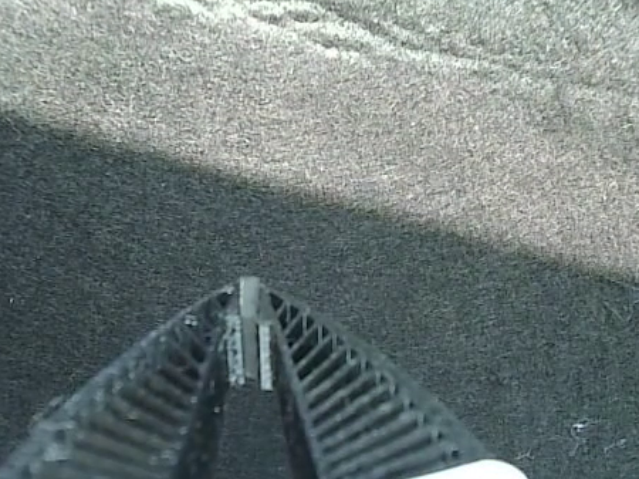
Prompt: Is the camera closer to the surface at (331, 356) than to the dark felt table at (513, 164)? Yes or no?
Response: Yes

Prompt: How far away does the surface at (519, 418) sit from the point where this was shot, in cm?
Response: 24.2 centimetres

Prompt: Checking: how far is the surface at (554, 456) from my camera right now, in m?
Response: 0.248 metres

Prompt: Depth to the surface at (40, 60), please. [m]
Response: 0.198 metres

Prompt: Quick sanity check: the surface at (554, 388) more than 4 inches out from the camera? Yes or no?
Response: Yes

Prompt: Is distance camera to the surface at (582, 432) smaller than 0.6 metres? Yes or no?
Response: Yes

